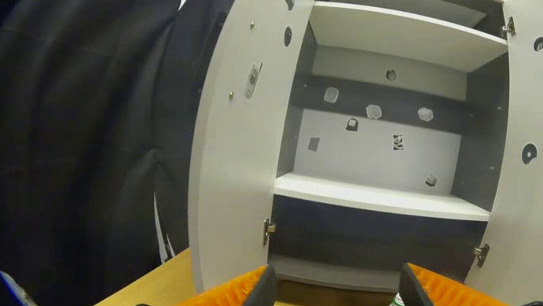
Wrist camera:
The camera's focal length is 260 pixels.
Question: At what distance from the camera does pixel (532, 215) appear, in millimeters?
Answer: 217 millimeters

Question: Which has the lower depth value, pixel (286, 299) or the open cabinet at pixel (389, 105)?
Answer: pixel (286, 299)

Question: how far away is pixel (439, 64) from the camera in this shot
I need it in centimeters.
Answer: 57.5 centimeters

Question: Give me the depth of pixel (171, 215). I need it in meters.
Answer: 0.919 meters

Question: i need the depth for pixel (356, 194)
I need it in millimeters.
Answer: 479 millimeters

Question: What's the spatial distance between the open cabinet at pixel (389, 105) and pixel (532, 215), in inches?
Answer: 19.9 inches

